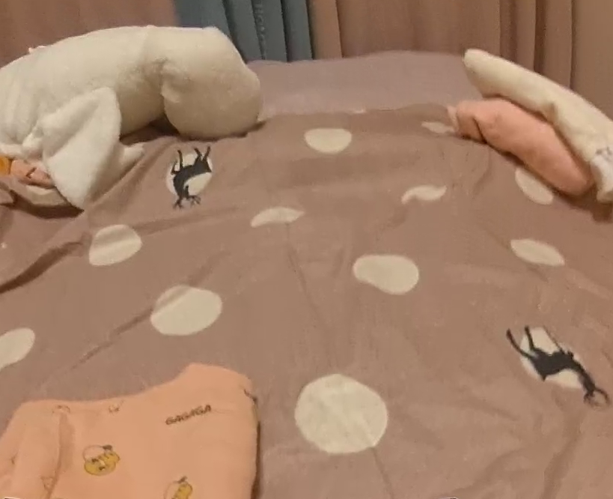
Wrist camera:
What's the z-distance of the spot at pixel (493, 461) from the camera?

26.5 cm

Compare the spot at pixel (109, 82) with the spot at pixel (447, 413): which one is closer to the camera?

the spot at pixel (447, 413)

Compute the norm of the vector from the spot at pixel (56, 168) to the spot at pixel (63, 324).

31.4 cm

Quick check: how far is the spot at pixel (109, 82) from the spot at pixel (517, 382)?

63.3 cm

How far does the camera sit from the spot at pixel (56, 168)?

61.5 cm

